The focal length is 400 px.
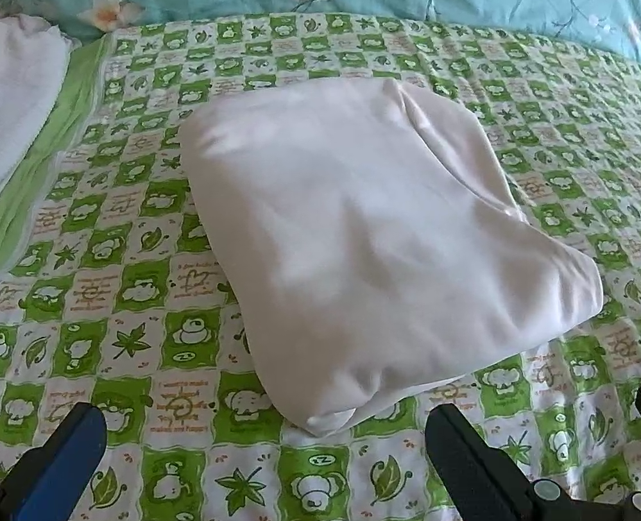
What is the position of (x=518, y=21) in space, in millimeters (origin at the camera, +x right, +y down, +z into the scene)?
(366, -425, 547)

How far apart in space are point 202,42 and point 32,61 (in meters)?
0.267

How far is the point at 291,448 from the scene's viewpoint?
20.1cm

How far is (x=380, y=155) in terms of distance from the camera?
0.300 m

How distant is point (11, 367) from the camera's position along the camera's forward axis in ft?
0.698

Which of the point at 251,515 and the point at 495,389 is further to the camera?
the point at 495,389

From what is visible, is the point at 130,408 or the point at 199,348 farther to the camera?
the point at 199,348

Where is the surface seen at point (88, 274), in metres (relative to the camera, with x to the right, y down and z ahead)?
(-0.179, 0.009, 0.271)

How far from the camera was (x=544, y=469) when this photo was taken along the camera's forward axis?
0.635 ft

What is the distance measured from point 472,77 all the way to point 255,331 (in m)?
0.486

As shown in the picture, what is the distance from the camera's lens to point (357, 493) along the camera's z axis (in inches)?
7.34

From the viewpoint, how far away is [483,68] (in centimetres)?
49.8

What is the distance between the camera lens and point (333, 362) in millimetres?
170

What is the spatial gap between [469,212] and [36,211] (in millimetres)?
391

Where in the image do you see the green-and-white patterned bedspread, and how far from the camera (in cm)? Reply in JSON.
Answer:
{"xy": [208, 478], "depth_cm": 18.5}

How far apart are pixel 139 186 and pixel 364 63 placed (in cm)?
32.8

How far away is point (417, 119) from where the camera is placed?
0.337m

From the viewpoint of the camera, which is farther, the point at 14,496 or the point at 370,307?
the point at 370,307

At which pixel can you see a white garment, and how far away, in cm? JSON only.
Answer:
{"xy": [376, 241], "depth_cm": 22.7}
